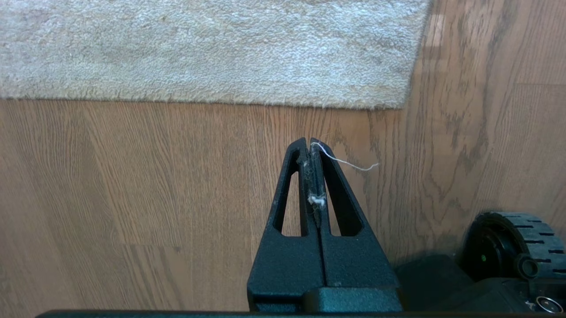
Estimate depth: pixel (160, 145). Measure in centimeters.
~46.2 centimeters
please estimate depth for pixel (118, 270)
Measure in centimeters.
~59.4 centimeters
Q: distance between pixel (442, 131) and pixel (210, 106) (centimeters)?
~35.6 centimeters
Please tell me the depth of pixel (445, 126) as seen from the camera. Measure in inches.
~17.0 inches
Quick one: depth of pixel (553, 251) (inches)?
~14.8 inches
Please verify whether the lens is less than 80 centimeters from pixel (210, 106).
Yes
